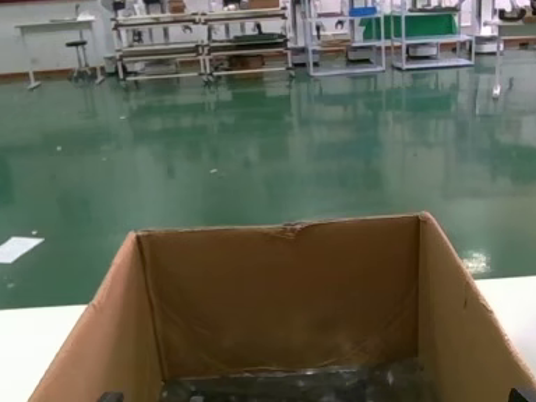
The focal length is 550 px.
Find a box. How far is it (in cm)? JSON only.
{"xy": [367, 291], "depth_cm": 46.1}
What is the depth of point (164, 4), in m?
6.030
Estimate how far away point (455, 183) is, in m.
3.089
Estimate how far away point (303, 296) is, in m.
0.462
